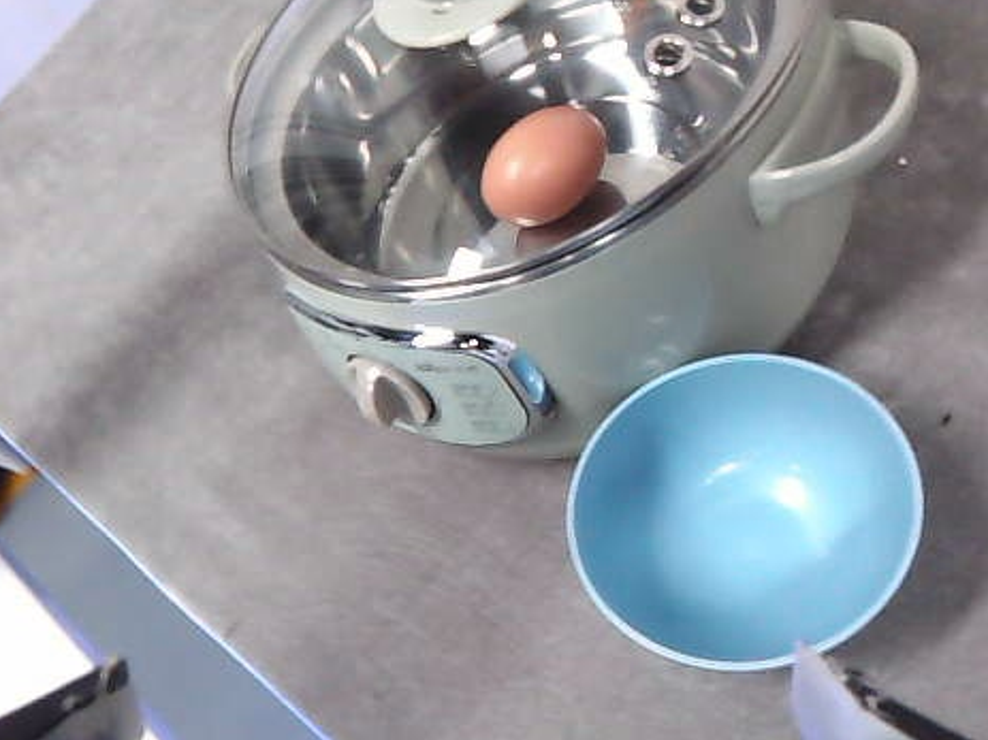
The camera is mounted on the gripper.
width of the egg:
58 mm.
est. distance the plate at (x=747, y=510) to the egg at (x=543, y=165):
167 mm.
